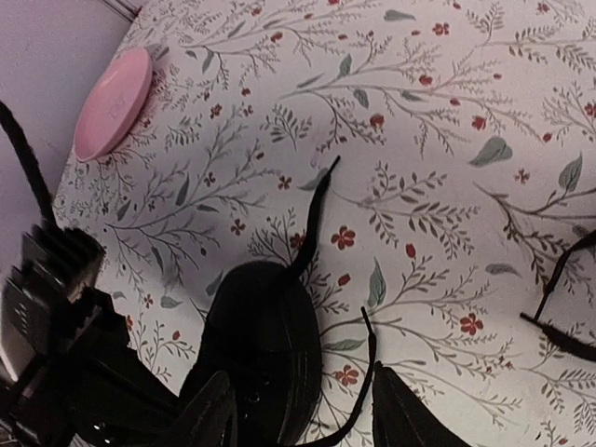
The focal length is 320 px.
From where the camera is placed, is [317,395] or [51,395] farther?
[317,395]

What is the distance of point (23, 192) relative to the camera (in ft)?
1.538

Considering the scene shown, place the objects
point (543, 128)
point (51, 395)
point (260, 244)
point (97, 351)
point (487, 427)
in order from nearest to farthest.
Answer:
point (51, 395)
point (97, 351)
point (487, 427)
point (543, 128)
point (260, 244)

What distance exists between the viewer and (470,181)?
0.621 ft

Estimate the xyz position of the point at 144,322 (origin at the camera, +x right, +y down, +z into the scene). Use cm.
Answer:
(-15.9, 10.4, 29.0)

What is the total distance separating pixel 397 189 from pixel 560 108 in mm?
143

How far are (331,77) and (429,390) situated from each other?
255 mm

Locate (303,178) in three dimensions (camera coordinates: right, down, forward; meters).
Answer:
(0.003, -0.034, 0.247)

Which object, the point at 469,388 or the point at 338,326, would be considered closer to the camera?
the point at 469,388

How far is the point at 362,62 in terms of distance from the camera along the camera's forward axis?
247 millimetres

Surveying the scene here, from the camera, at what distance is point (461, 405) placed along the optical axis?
15.8 centimetres

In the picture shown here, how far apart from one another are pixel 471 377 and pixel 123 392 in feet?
0.639

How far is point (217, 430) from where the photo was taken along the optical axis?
75mm

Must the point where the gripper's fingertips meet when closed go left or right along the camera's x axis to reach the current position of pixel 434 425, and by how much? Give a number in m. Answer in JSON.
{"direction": "right", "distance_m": 0.030}

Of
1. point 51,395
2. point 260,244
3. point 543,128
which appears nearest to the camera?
point 51,395

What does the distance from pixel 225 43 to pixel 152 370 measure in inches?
14.90

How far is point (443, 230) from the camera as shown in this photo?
0.191 metres

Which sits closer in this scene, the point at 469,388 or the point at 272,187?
the point at 469,388

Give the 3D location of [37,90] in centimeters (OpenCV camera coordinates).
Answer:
(-52.4, -26.3, 44.8)

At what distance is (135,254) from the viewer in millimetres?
320

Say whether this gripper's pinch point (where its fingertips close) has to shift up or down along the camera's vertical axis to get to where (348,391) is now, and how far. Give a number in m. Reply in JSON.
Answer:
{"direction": "down", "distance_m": 0.062}

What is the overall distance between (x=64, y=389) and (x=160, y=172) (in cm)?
26.8

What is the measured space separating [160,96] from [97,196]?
169 millimetres

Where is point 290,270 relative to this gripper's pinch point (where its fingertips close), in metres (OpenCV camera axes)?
(-0.007, -0.021, 0.107)

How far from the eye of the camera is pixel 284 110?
0.271m

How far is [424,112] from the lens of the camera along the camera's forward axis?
0.214 metres

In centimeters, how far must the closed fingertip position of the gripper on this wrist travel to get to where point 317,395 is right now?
11.6
